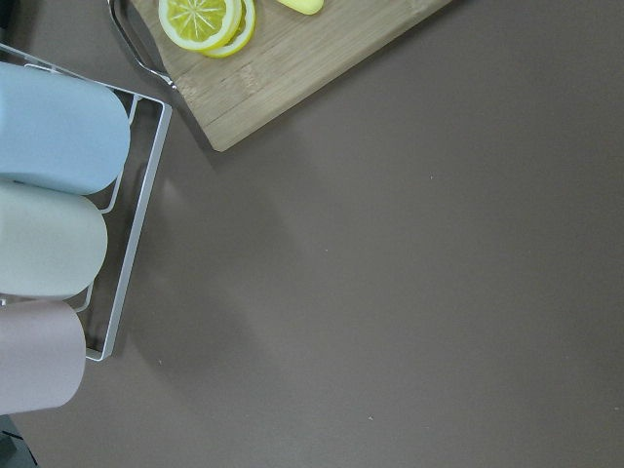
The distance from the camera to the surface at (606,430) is 350 millimetres.
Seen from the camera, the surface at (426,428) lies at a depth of 369 millimetres.
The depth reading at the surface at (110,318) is 387 millimetres.
